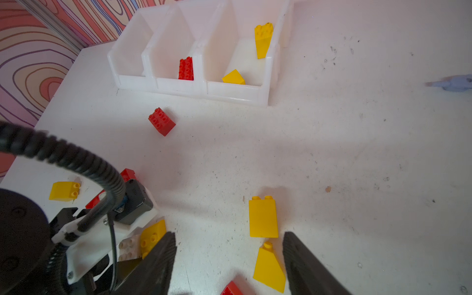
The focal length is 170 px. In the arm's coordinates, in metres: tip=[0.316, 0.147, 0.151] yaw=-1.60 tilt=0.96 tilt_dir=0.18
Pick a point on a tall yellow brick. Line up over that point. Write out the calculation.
Tall yellow brick: pixel (262, 217)
Spot straight below the gripper: (256, 238)
Gap right in the image ≈ 0.009 m
Gap up in the image ≈ 0.020 m
Image right, in the arm's axes = (cos(yaw), sin(yaw)) = (cos(-1.60), sin(-1.60)) = (-0.029, -1.000)
Image up, in the arm's axes = (-sin(yaw), cos(yaw)) = (1.000, -0.029)
Move = gap right × image right + gap up × image up = 0.009 × (-0.029, -1.000) + 0.020 × (1.000, -0.029) = (0.020, -0.010) m
Goal = tip + move = (0.316, 0.147) + (0.020, -0.010) = (0.336, 0.137) m
Length of the move = √(0.020² + (-0.010)²) = 0.022 m
Already lined up (within 0.02 m)? 0.022 ≥ 0.02, so no
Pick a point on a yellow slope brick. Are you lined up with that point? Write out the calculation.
Yellow slope brick: pixel (267, 268)
Spot straight below the gripper: (256, 238)
Gap right in the image ≈ 0.010 m
Gap up in the image ≈ -0.028 m
Image right, in the arm's axes = (cos(yaw), sin(yaw)) = (cos(-1.60), sin(-1.60)) = (-0.029, -1.000)
Image up, in the arm's axes = (-sin(yaw), cos(yaw)) = (1.000, -0.029)
Move = gap right × image right + gap up × image up = 0.010 × (-0.029, -1.000) + (-0.028) × (1.000, -0.029) = (-0.028, -0.009) m
Goal = tip + move = (0.316, 0.147) + (-0.028, -0.009) = (0.288, 0.138) m
Length of the move = √((-0.028)² + (-0.009)²) = 0.029 m
Lined up (within 0.02 m)? 0.029 ≥ 0.02, so no
